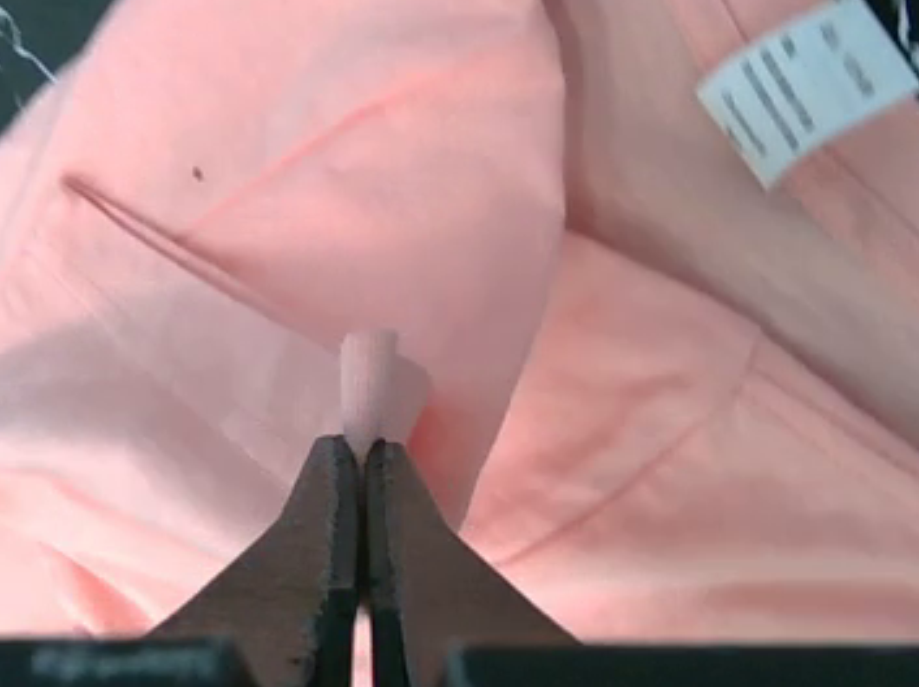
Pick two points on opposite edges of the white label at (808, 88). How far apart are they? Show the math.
Actual size ≈ 2.3 cm
Edges: (771, 31), (838, 133)
Size in the image = √((838 − 771)² + (133 − 31)²) = 122 px
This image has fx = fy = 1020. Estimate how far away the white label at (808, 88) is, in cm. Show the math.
Distance = focal length × actual size ÷ size in the image = 1020 × 2.3 ÷ 122 = 19.2 cm
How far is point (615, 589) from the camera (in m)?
0.222
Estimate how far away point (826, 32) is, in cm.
19.0
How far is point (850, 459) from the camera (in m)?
0.197
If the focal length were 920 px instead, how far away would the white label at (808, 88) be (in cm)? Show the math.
Distance = focal length × actual size ÷ size in the image = 920 × 2.3 ÷ 122 = 17.3 cm
